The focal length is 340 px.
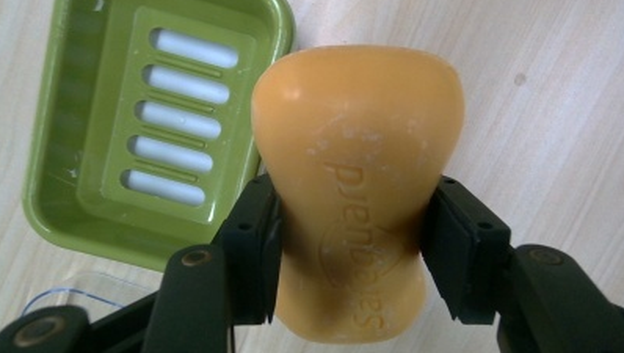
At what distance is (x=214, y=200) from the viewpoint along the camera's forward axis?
0.562 feet

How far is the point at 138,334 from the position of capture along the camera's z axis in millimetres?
63

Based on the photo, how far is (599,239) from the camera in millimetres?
182

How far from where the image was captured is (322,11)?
0.167m

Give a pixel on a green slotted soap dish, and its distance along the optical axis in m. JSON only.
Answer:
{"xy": [80, 193], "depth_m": 0.163}

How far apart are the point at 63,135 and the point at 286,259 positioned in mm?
123

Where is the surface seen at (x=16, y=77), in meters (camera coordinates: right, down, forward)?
(-0.148, -0.049, 0.172)

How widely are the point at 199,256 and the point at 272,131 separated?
30mm

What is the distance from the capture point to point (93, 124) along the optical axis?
0.160 meters

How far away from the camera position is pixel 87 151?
161 mm

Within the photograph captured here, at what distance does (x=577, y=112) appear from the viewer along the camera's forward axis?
0.173 m

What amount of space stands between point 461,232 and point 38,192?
165 mm

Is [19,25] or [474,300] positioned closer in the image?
[474,300]

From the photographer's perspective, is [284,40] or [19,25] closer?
[284,40]

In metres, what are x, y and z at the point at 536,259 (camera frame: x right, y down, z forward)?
(0.044, 0.016, 0.066)

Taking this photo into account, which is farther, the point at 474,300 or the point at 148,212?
the point at 148,212

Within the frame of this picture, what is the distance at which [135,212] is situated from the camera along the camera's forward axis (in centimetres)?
16.9

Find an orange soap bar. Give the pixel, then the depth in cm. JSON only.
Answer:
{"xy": [353, 184], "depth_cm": 7.1}

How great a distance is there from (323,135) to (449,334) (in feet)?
0.571

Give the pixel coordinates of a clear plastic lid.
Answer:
(65, 298)

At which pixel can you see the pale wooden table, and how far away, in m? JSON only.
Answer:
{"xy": [551, 83], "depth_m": 0.171}
